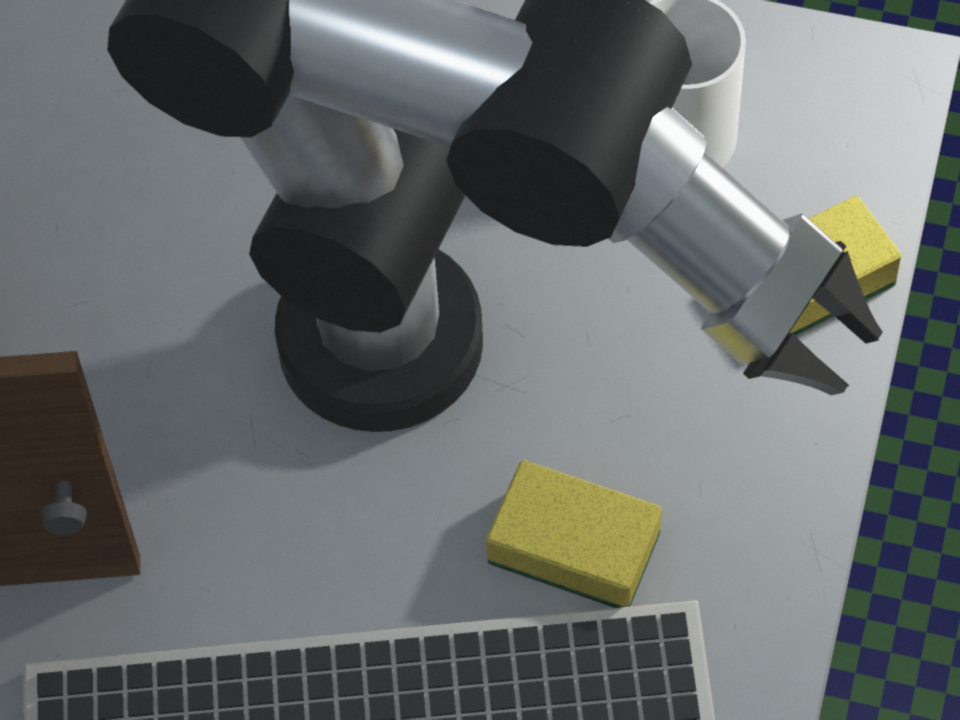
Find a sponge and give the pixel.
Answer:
(573, 535)

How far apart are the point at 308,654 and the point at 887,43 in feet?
2.074

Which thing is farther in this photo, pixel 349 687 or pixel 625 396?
pixel 625 396

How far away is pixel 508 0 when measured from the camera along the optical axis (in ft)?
6.644

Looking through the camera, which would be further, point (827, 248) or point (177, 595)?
point (177, 595)

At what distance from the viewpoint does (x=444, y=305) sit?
1.854m

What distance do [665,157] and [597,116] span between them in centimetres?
5.5

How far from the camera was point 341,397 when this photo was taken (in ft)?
5.973

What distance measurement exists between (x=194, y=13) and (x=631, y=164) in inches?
10.22

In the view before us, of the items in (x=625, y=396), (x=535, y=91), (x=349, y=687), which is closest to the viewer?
(x=535, y=91)

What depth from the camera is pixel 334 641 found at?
1.755 m

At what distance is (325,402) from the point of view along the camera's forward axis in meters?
1.825

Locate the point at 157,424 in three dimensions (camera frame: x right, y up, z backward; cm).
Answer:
(-21.8, -4.4, -185.4)

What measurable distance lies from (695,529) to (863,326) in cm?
22.4

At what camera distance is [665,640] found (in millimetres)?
1749

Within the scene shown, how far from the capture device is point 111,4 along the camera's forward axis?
203.4 centimetres

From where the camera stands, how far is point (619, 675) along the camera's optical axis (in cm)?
173.4

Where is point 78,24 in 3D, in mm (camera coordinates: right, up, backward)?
(-296, 247, -2026)
